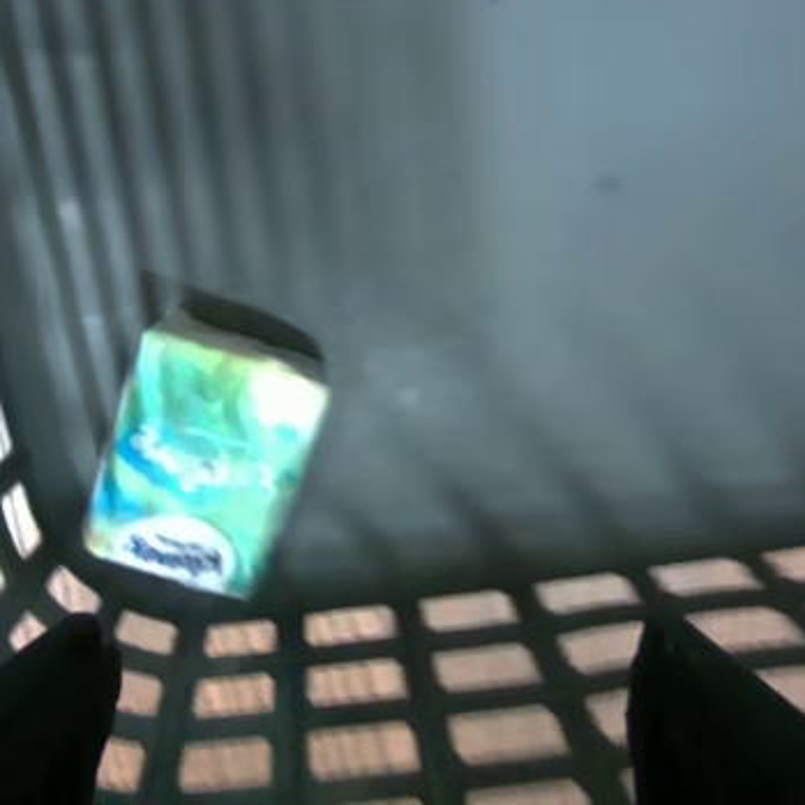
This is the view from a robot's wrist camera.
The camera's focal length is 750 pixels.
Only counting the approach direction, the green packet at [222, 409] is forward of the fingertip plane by 4.4in.
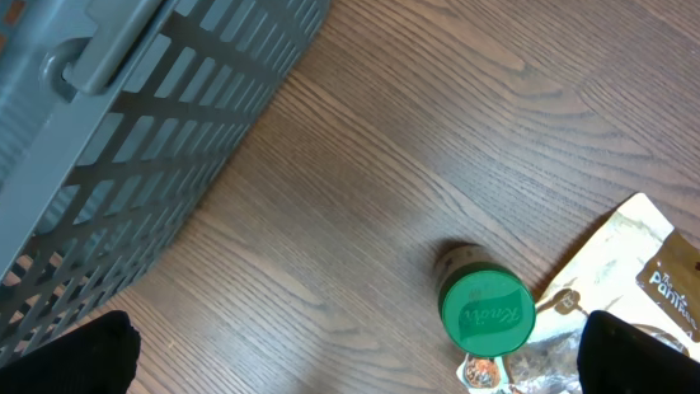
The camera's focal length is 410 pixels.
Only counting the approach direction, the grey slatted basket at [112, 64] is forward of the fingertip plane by 2.8in.
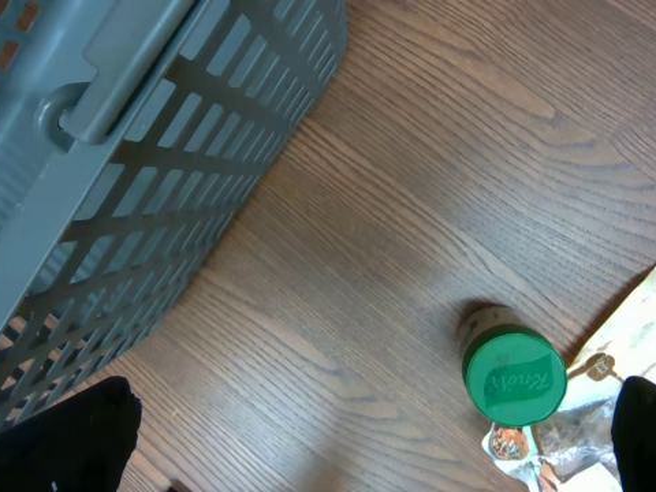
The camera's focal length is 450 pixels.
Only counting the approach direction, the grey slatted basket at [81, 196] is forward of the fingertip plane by 2.5in.
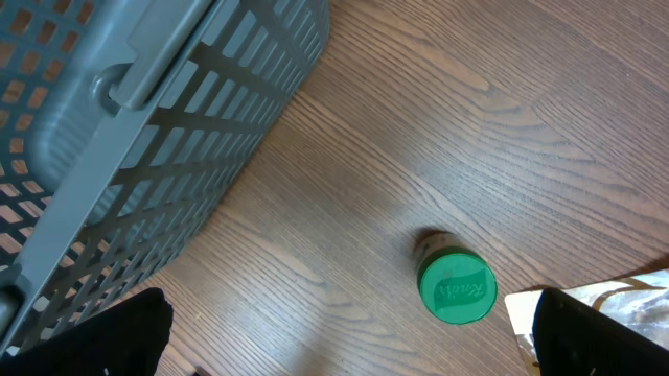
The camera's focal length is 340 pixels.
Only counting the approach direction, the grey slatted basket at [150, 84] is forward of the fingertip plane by 2.7in.
